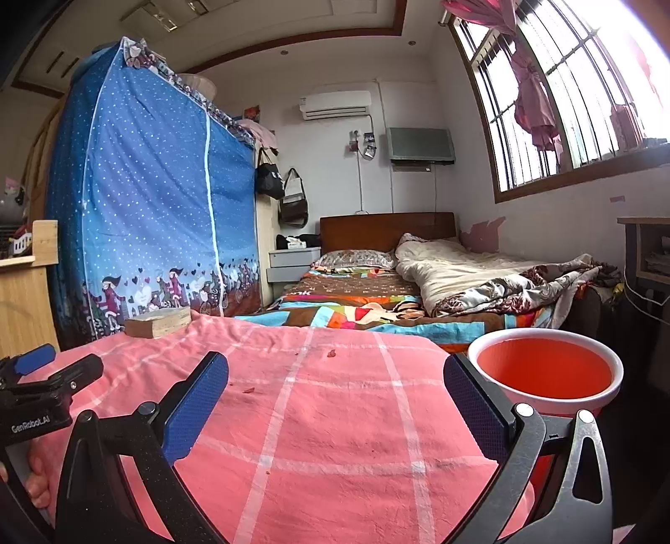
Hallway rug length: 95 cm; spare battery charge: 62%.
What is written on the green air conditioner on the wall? The air conditioner is white, not green.
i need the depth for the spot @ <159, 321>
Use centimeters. Looks like 37.8 cm.
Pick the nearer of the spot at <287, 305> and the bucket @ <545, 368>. The bucket @ <545, 368> is the nearer one.
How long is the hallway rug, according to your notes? 95 cm
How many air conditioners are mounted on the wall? There is one air conditioner on the wall.
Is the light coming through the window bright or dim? The light through the window is very bright, washing out part of the view outside.
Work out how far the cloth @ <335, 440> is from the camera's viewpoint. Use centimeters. Close to 16.7 cm.
